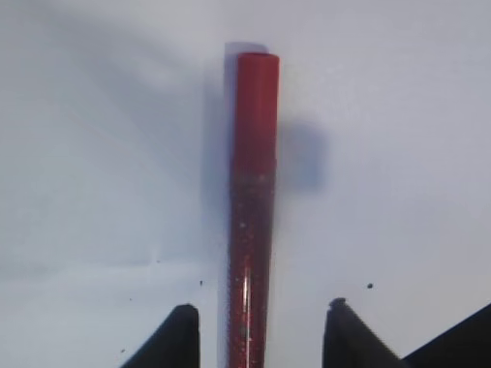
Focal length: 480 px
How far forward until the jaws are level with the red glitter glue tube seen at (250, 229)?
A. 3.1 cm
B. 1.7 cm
A
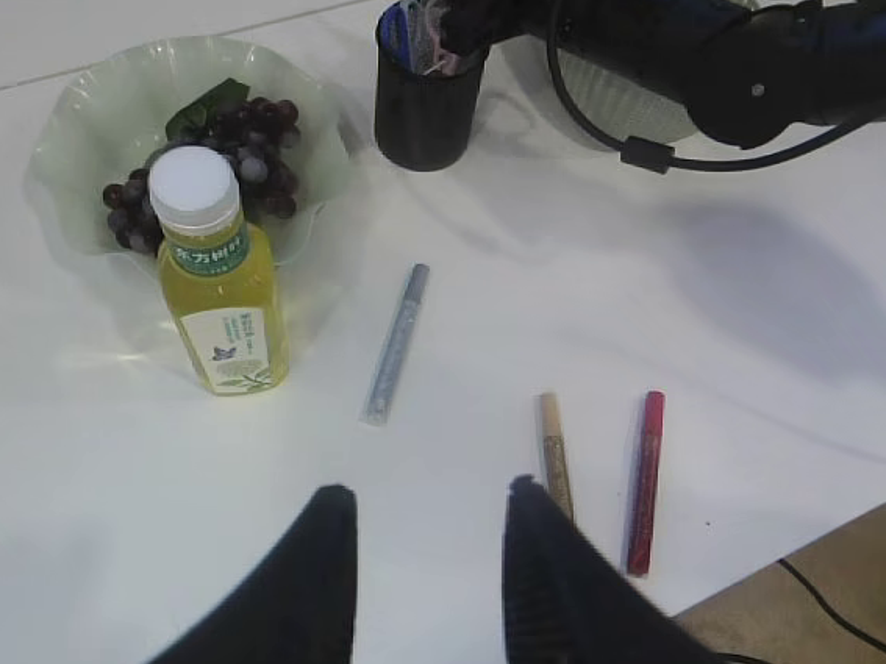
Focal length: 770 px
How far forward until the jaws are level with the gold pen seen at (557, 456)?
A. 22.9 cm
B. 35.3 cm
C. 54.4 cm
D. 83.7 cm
B
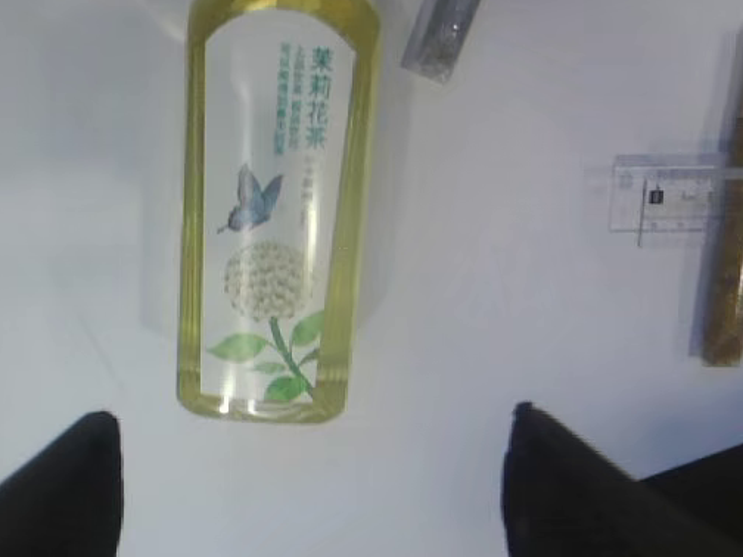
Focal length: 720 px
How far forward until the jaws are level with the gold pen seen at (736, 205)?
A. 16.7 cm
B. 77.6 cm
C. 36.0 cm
A
